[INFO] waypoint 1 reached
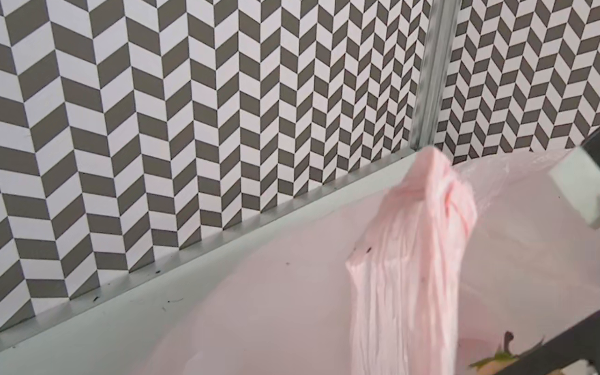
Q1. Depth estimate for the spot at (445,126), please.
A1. about 71.4 centimeters

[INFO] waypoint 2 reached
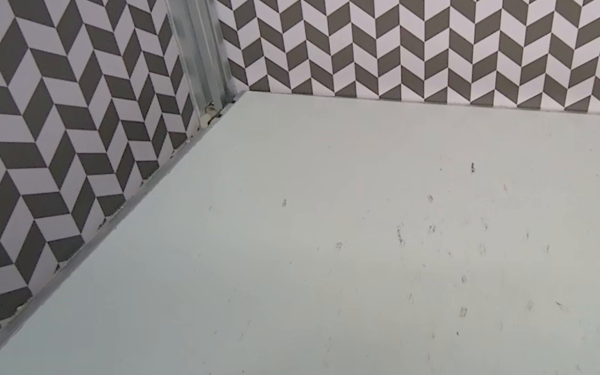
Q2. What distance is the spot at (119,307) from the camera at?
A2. about 32.1 centimeters

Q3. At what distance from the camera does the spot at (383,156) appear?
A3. about 40.3 centimeters

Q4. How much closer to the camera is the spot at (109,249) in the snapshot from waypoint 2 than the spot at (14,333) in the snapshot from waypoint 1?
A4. 9.3 centimeters

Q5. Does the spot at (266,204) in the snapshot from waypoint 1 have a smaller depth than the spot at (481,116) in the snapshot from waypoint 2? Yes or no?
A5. no

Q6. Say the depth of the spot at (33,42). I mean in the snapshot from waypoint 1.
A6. about 36.4 centimeters

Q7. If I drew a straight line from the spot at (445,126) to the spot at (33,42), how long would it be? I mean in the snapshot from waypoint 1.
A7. about 54.6 centimeters

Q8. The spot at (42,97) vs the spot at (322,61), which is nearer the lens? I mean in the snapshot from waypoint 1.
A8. the spot at (42,97)

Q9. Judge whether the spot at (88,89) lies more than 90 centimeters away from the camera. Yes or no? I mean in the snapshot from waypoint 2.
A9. no

